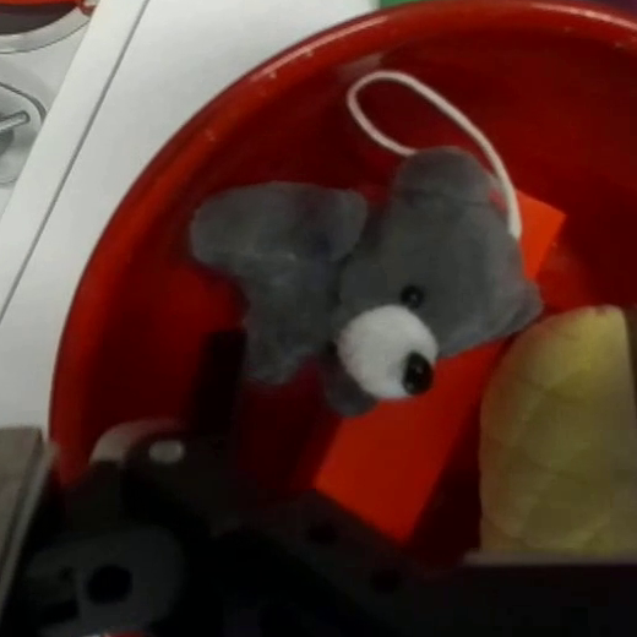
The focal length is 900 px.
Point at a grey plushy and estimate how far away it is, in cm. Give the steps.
Pixel: (392, 289)
Opposite edges: (331, 189), (415, 393)
Span in the image = sqrt((415 - 331)^2 + (393 - 189)^2) = 221 px
Real span ≈ 4.1 cm
Depth = focal length * real span / span in the image = 900 * 4.1 / 221 = 16.7 cm
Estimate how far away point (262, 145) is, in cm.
16.5
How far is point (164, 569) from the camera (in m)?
0.116
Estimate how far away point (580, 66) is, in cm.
16.5
